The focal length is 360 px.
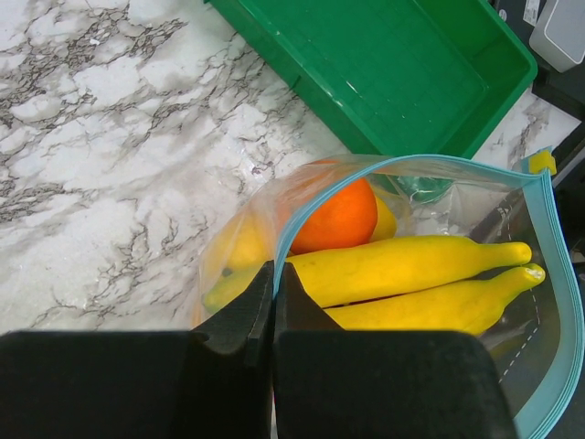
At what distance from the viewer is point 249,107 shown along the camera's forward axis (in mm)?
377

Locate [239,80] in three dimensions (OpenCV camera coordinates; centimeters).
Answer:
(-5.9, -15.2, 37.8)

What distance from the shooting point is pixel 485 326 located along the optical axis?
175 millimetres

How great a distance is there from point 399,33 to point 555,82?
0.754 ft

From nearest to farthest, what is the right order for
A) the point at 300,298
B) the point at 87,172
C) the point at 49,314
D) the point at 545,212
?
the point at 300,298 → the point at 545,212 → the point at 49,314 → the point at 87,172

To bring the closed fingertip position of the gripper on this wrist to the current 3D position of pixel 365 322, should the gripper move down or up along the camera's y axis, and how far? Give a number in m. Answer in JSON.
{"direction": "down", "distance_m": 0.029}

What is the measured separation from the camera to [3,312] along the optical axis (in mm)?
292

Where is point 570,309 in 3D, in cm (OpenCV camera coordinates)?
(12.6, 3.9, 16.2)

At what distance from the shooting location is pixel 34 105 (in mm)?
319

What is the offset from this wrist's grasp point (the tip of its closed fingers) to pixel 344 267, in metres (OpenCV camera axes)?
(0.031, 0.003, 0.032)

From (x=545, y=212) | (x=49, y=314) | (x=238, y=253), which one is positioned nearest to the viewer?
(x=545, y=212)

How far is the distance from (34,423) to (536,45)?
611mm

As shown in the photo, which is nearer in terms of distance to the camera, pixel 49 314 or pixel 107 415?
pixel 107 415

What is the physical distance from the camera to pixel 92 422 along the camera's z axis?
28mm

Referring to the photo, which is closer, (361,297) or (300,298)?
(300,298)

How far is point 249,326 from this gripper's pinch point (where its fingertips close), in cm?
6.8

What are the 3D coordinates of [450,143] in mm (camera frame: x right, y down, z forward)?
(187, -98, 432)

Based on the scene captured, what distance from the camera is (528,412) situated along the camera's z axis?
0.154m

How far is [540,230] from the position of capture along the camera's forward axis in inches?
6.79

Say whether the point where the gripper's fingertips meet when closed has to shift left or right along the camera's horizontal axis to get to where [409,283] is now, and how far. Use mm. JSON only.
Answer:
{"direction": "right", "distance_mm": 64}

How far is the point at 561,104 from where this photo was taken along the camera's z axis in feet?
1.650

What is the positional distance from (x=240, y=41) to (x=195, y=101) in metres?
0.087

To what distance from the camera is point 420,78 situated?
44.3cm

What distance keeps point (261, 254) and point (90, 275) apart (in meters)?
0.193

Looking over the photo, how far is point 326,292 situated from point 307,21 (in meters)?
0.351

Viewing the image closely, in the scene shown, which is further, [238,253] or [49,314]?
[49,314]

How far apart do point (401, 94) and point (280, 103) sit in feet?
0.507
